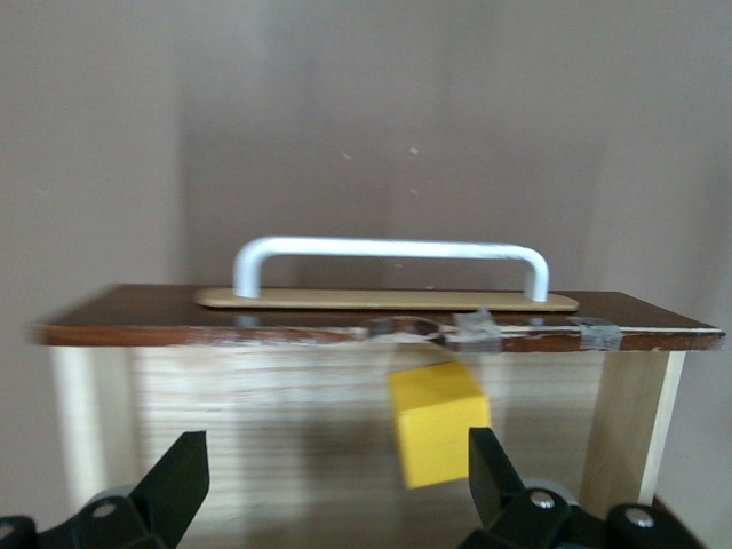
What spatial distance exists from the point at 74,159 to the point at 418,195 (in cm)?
26.6

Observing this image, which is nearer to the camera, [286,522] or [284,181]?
[286,522]

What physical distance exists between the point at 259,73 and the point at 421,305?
0.732ft

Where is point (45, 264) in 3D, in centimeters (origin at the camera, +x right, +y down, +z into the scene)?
(-25.7, -0.9, 34.8)

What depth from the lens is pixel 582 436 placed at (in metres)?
0.30

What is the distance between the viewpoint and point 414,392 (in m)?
0.24

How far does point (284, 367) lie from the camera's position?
0.878 ft

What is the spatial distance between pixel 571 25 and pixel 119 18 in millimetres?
338

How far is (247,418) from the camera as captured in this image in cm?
27.3

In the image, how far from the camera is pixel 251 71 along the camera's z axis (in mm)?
328

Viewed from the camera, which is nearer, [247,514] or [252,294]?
[252,294]

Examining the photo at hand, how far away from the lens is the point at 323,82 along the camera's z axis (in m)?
0.34

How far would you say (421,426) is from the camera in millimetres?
229

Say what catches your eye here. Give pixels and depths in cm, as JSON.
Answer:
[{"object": "handle", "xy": [389, 251], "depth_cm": 23.0}, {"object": "block", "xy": [437, 424], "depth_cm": 23.0}]

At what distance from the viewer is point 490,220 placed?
0.38m

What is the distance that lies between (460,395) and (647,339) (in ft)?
0.31

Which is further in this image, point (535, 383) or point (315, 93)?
point (315, 93)

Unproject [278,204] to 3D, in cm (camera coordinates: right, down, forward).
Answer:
(-7.3, -5.8, 35.8)
